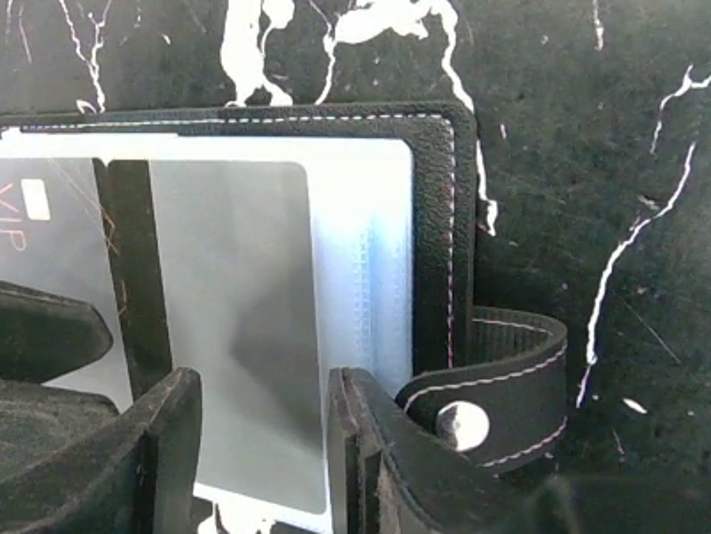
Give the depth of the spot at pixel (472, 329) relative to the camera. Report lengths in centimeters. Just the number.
14

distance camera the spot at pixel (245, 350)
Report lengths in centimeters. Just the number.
16

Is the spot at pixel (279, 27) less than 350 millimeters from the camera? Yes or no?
yes

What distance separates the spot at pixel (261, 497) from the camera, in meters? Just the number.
0.17

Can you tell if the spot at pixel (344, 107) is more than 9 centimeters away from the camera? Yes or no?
yes

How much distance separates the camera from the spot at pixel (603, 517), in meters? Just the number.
0.03

